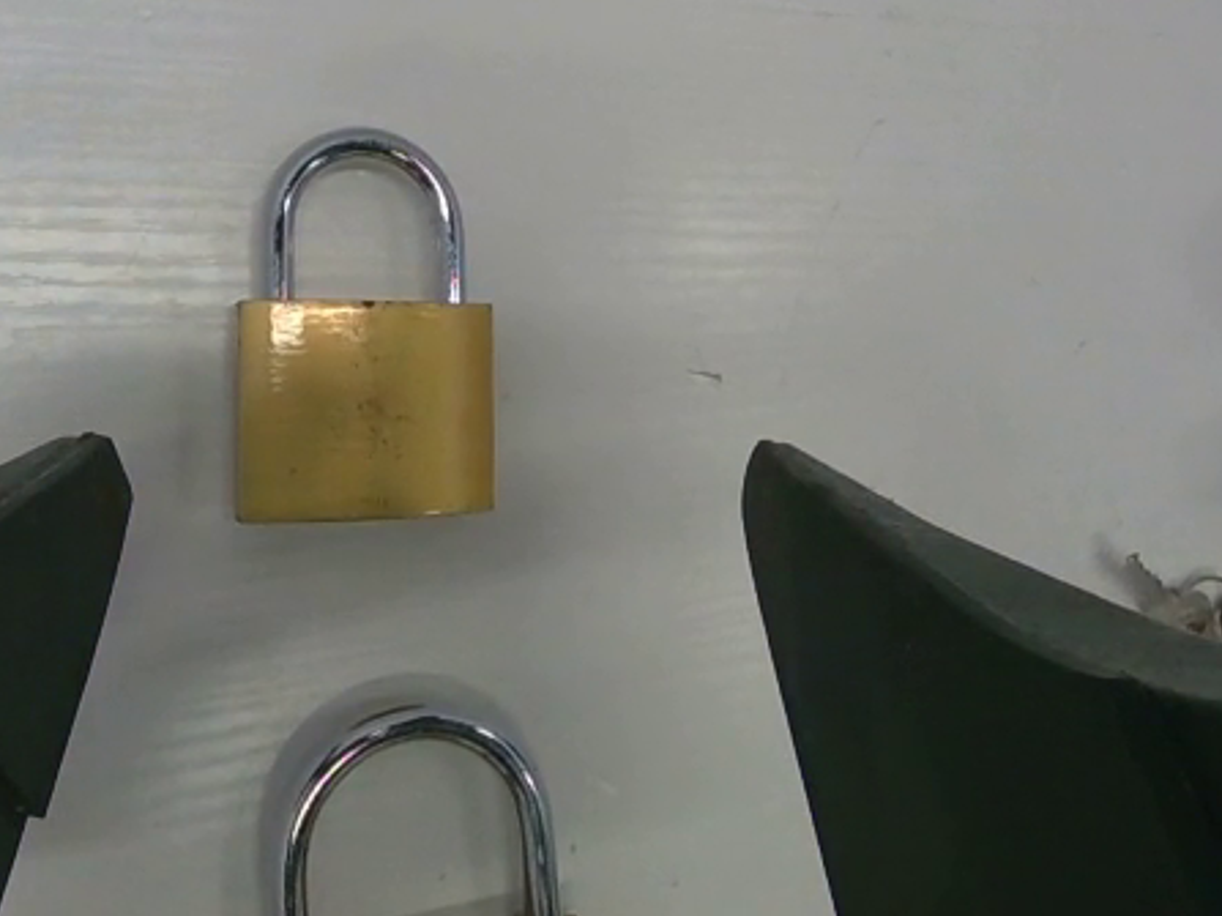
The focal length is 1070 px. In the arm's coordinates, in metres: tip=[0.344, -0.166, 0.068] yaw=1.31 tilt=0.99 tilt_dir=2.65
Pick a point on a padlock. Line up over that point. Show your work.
Padlock: at (362, 392)
Where the gripper would land: (357, 444)
Gap right in the image ≈ 0.001 m
Gap up in the image ≈ 0.009 m
Image right, in the arm's axes = (cos(yaw), sin(yaw)) = (cos(1.31), sin(1.31)) = (0.258, 0.966)
Image up, in the arm's axes = (-sin(yaw), cos(yaw)) = (-0.966, 0.258)
Move = gap right * image right + gap up * image up = 0.001 * (0.258, 0.966) + 0.009 * (-0.966, 0.258) = (-0.008, 0.003) m
New position = tip + move = (0.344, -0.166) + (-0.008, 0.003) = (0.336, -0.163) m
Length of the move = sqrt((-0.008)^2 + 0.003^2) = 0.009 m
Already lined up (within 0.02 m)? 0.009 < 0.02, so yes
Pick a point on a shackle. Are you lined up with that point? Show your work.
Shackle: at (381, 715)
Where the gripper would land: (357, 444)
Gap right in the image ≈ 0.009 m
Gap up in the image ≈ -0.052 m
Image right, in the arm's axes = (cos(yaw), sin(yaw)) = (cos(1.31), sin(1.31)) = (0.258, 0.966)
Image up, in the arm's axes = (-sin(yaw), cos(yaw)) = (-0.966, 0.258)
Move = gap right * image right + gap up * image up = 0.009 * (0.258, 0.966) + (-0.052) * (-0.966, 0.258) = (0.053, -0.005) m
New position = tip + move = (0.344, -0.166) + (0.053, -0.005) = (0.397, -0.171) m
Length of the move = sqrt(0.053^2 + (-0.005)^2) = 0.053 m
Lined up (within 0.02 m)? 0.053 >= 0.02, so no
